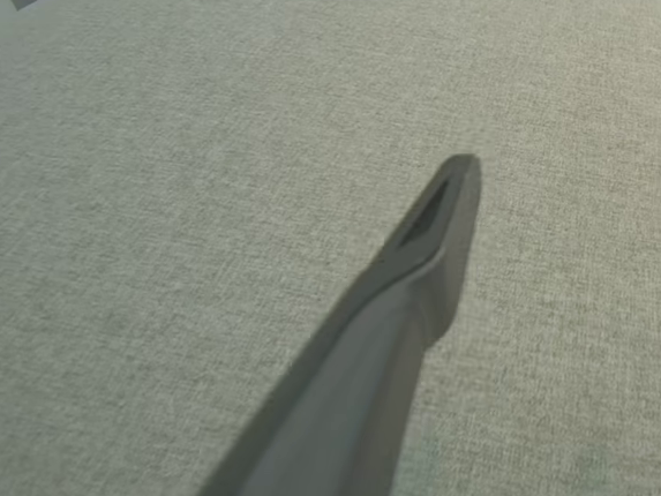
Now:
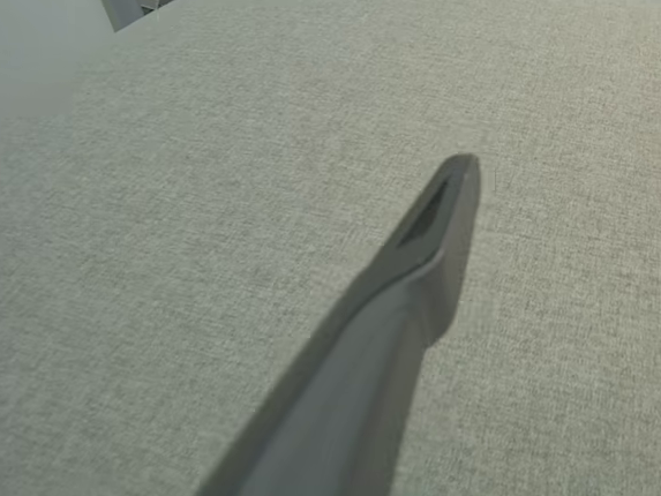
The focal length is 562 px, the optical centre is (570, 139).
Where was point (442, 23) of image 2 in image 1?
[358, 10]
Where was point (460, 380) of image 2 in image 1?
hidden
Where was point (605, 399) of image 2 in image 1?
[517, 458]
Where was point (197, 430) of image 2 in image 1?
out of view
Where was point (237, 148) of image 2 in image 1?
[101, 163]
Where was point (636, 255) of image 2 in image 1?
[561, 278]
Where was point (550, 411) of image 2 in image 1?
[452, 476]
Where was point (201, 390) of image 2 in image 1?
[29, 468]
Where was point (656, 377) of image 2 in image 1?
[579, 427]
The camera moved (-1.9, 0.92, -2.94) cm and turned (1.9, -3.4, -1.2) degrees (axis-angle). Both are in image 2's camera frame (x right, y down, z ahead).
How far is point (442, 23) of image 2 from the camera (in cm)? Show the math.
Match in image 1: (358, 10)
Lens distortion: small
Corrected for the turn = (358, 10) rotated by (-1.9, 3.4, 1.2) degrees = (399, 28)
Disparity in x = 399 - 442 = -43 px
Pixels from centre = 399 - 570 = -171 px
Depth = (focal length × move right - pixels from centre × move ahead) / disparity = (562 × (-1.9) - (-171) × (-2.94)) / (-43) = (-1067.8 - 502.74) / (-43) = -1570.54 / (-43) = 36.5 cm
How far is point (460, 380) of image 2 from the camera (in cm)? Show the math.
Match in image 1: hidden, so can't triangulate
Estimated depth ≈ 18.2 cm
